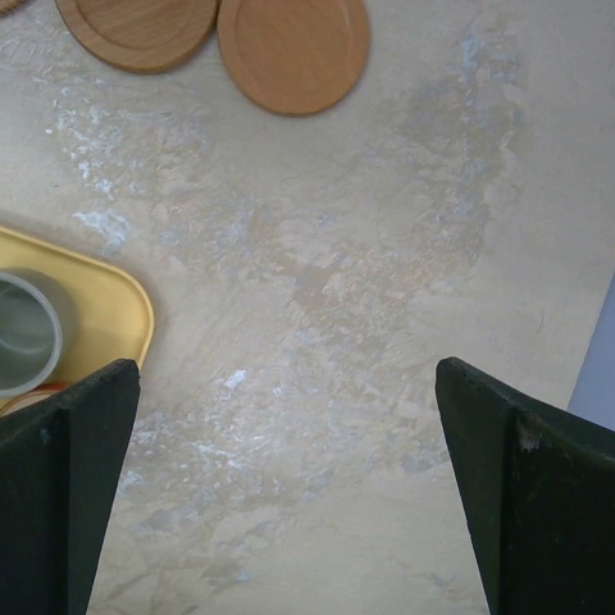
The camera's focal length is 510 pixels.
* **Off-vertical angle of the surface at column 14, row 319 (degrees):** 83
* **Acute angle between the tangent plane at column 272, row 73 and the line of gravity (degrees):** 89
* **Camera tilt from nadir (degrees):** 14
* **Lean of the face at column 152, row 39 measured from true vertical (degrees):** 84
